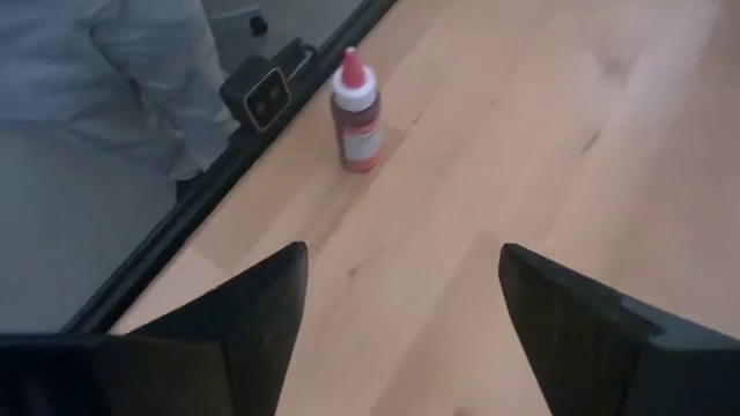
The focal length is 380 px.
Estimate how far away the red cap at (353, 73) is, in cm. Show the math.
Physical size ≈ 2.4 cm
Edge pixels: (353, 47), (353, 88)
Size in the image = 88 - 47 = 41 px
Depth = focal length × physical size / size in the image = 380 × 2.4 / 41 = 22.2 cm
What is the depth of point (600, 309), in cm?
6.7
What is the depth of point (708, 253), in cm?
28.5
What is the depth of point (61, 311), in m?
0.992
